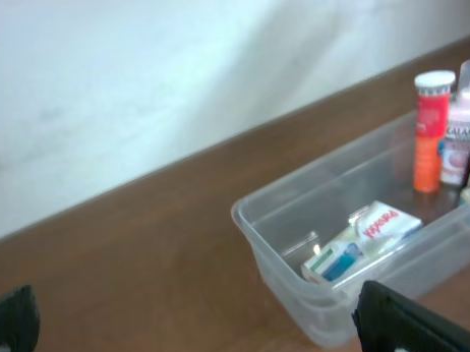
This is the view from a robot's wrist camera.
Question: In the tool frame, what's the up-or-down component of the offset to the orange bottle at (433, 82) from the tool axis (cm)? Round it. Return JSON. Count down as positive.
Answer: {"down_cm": -2}

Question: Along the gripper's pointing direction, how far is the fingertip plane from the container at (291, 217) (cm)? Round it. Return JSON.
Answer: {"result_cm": 24}

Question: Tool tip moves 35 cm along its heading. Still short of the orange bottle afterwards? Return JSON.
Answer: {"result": false}

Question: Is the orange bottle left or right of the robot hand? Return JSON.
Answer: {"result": "right"}

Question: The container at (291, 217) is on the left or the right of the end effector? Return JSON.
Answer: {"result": "right"}

